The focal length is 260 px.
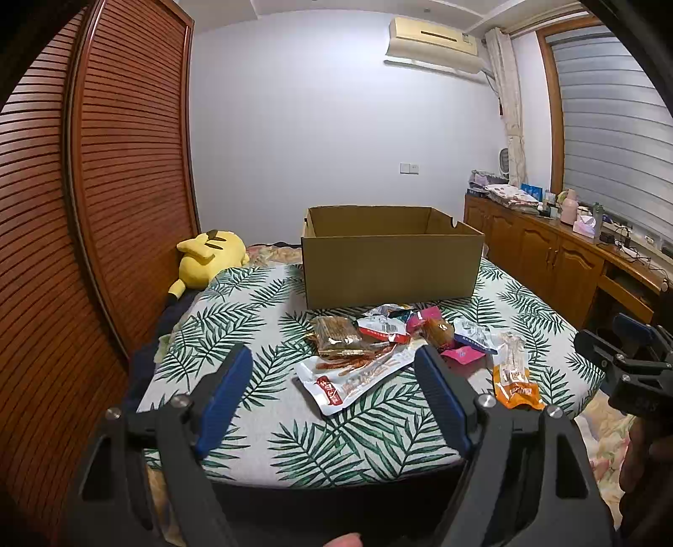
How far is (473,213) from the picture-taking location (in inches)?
81.60

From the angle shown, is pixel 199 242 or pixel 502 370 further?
pixel 199 242

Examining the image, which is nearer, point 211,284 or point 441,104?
point 211,284

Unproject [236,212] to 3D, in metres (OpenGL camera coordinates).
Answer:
(-0.854, 0.588, -2.097)

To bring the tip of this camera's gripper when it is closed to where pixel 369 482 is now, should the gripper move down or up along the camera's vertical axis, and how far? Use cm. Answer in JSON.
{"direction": "down", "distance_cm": 14.2}

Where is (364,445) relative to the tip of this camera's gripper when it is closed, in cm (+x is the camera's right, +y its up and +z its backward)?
(2.9, -12.0, -7.5)

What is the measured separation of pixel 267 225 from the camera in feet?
7.162

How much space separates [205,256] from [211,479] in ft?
3.023

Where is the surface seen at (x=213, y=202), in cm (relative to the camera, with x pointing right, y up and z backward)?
(-106.7, 67.7, -202.8)

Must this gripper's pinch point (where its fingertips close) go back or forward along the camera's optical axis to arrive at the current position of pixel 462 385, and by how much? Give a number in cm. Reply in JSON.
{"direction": "back", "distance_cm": 5.2}

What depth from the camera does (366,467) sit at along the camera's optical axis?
18.3 centimetres

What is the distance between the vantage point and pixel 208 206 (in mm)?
2040

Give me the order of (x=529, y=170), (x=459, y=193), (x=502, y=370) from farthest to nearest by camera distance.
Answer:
(x=459, y=193), (x=529, y=170), (x=502, y=370)

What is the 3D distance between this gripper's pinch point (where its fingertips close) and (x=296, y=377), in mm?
185

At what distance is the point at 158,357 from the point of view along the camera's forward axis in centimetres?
55.3

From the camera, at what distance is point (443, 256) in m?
0.397

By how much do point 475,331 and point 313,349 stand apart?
8.79 inches

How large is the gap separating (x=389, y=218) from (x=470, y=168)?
207.9 centimetres

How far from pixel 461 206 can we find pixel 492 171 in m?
0.532

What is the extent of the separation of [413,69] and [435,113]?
46.0 cm

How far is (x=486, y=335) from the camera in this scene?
31.6 cm

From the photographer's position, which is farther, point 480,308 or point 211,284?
point 211,284

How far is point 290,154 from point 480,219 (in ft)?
5.680

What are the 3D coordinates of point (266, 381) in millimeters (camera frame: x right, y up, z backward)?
(-81, -121, -283)

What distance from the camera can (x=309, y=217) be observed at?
0.559 meters

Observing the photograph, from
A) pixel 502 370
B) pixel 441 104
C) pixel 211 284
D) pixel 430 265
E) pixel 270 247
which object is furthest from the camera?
pixel 441 104

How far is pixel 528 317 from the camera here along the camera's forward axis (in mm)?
371
